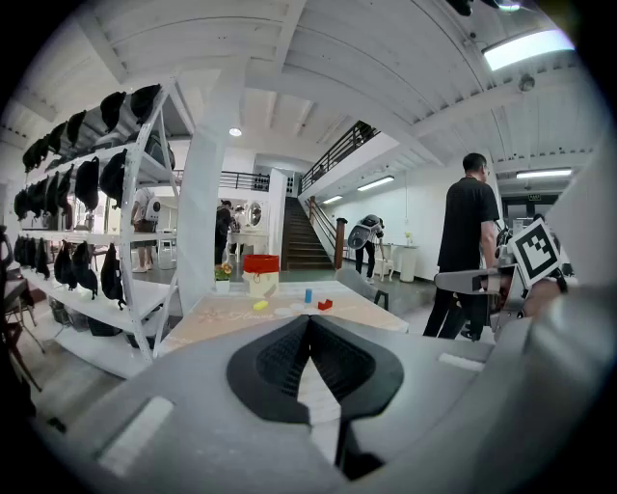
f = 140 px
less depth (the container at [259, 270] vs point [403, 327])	point [403, 327]
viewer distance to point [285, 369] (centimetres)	7.2
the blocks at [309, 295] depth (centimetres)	63.9
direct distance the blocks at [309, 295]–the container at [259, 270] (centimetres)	25.2
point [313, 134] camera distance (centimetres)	533.6
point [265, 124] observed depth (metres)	4.804
